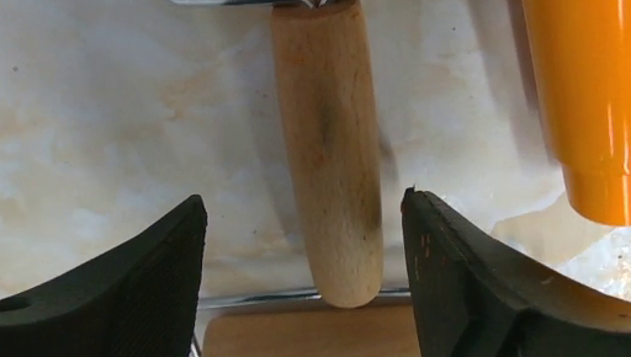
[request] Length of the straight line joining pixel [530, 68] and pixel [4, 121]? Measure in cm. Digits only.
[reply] 14.9
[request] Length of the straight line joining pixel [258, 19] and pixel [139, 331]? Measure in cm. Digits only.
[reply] 8.1
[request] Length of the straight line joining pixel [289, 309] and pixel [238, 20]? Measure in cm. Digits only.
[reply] 10.3
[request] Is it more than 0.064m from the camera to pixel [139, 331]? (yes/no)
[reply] Yes.
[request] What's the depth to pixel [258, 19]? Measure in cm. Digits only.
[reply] 13.3
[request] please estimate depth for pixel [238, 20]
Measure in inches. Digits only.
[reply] 5.3
